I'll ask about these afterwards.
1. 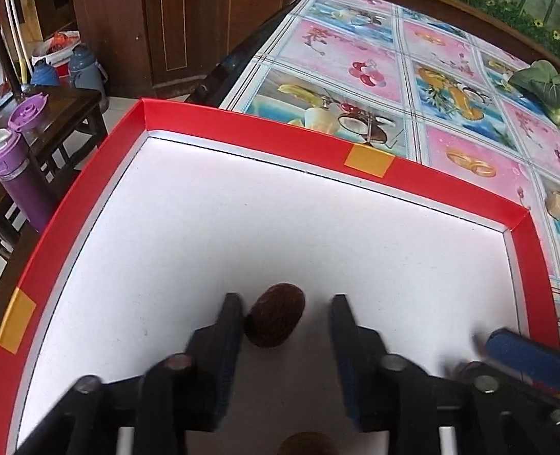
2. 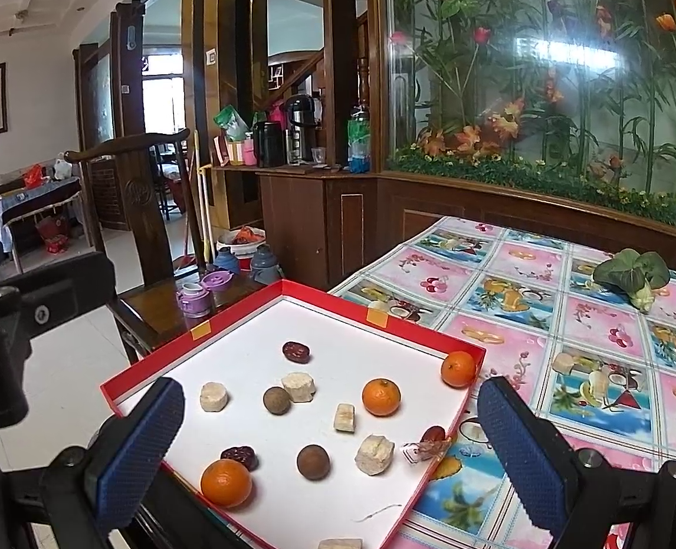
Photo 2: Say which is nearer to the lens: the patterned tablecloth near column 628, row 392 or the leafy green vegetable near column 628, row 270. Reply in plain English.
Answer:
Depth-wise, of the patterned tablecloth near column 628, row 392 and the leafy green vegetable near column 628, row 270, the nearer is the patterned tablecloth.
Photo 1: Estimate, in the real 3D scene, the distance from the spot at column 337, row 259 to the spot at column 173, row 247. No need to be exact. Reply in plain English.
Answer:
The distance from the spot at column 337, row 259 to the spot at column 173, row 247 is 8 cm.
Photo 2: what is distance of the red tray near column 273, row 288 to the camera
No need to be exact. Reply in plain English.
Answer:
The picture puts the red tray near column 273, row 288 at a depth of 44 cm.
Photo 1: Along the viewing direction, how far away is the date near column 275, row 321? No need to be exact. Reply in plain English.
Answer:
The date near column 275, row 321 lies at roughly 11 cm from the camera.
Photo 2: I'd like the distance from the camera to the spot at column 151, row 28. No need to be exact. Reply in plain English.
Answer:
The z-distance from the camera to the spot at column 151, row 28 is 363 cm.
